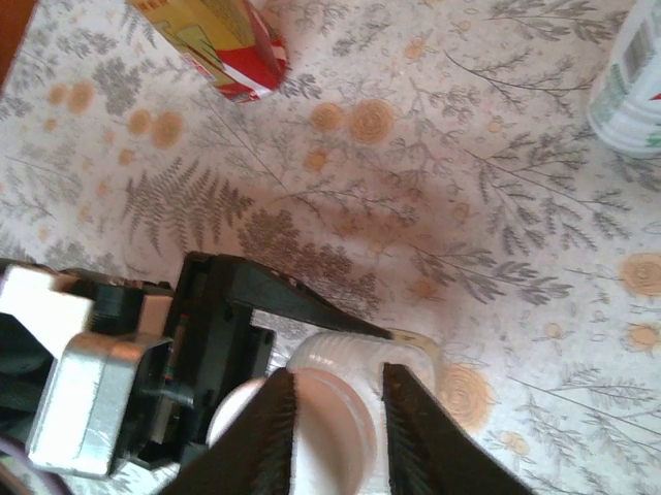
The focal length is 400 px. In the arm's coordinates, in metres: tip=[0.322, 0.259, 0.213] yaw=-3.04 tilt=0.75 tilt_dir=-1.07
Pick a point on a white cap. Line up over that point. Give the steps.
White cap: pixel (334, 413)
Going straight down, the gripper lands at: (438, 353)
Error right in the image ~ -0.005 m
Error up in the image ~ -0.008 m
Image right, in the arm's axes = (cos(yaw), sin(yaw)) = (cos(-3.04), sin(-3.04)) = (-0.995, -0.101)
Image up, in the arm's axes = (-sin(yaw), cos(yaw)) = (0.101, -0.995)
Move = error right * image right + error up * image up = -0.005 * (-0.995, -0.101) + (-0.008) * (0.101, -0.995) = (0.004, 0.008) m
New position = tip + move = (0.322, 0.259) + (0.004, 0.008) = (0.326, 0.267) m
Length of the move = sqrt(0.004**2 + 0.008**2) = 0.009 m
Already lined up (within 0.02 m)? 0.009 < 0.02, so yes
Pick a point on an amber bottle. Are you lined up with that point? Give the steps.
Amber bottle: pixel (223, 40)
Going straight down, the gripper lands at: (438, 353)
Error right in the image ~ -0.129 m
Error up in the image ~ 0.226 m
Image right, in the arm's axes = (cos(yaw), sin(yaw)) = (cos(-3.04), sin(-3.04)) = (-0.995, -0.101)
Image up, in the arm's axes = (-sin(yaw), cos(yaw)) = (0.101, -0.995)
Move = error right * image right + error up * image up = -0.129 * (-0.995, -0.101) + 0.226 * (0.101, -0.995) = (0.151, -0.212) m
New position = tip + move = (0.322, 0.259) + (0.151, -0.212) = (0.473, 0.047) m
Length of the move = sqrt(0.151**2 + (-0.212)**2) = 0.260 m
Lined up (within 0.02 m)? 0.260 >= 0.02, so no
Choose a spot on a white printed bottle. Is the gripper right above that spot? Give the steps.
White printed bottle: pixel (632, 88)
Going straight down, the gripper lands at: (438, 353)
Error right in the image ~ 0.115 m
Error up in the image ~ 0.135 m
Image right, in the arm's axes = (cos(yaw), sin(yaw)) = (cos(-3.04), sin(-3.04)) = (-0.995, -0.101)
Image up, in the arm's axes = (-sin(yaw), cos(yaw)) = (0.101, -0.995)
Move = error right * image right + error up * image up = 0.115 * (-0.995, -0.101) + 0.135 * (0.101, -0.995) = (-0.101, -0.146) m
New position = tip + move = (0.322, 0.259) + (-0.101, -0.146) = (0.221, 0.113) m
Length of the move = sqrt((-0.101)**2 + (-0.146)**2) = 0.178 m
Lined up (within 0.02 m)? 0.178 >= 0.02, so no
